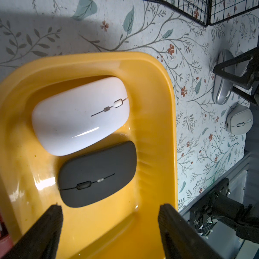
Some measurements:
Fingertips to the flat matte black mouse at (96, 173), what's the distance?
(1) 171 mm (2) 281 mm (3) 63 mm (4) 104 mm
3

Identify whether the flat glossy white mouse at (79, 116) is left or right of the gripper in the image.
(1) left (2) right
1

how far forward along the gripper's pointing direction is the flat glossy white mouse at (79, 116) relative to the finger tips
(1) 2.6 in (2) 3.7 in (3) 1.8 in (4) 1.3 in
1

